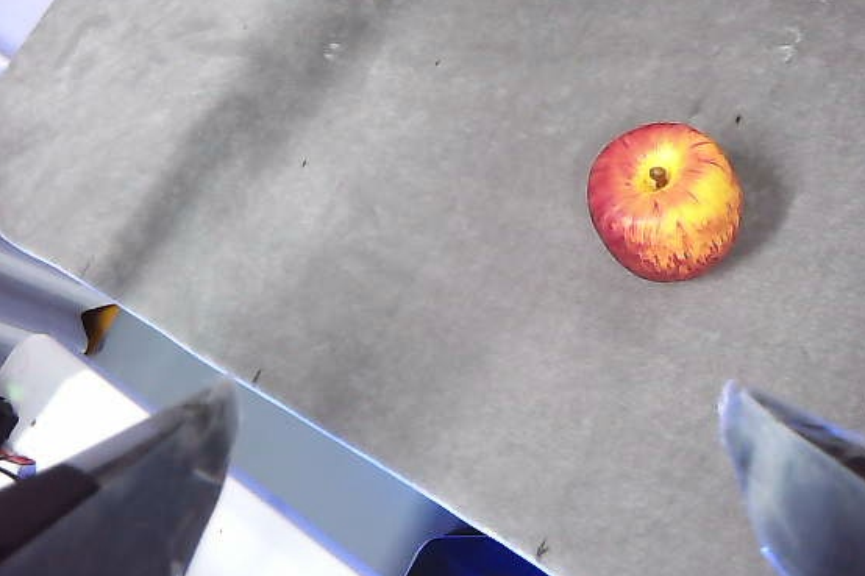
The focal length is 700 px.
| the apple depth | 0.315 m |
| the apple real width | 0.066 m |
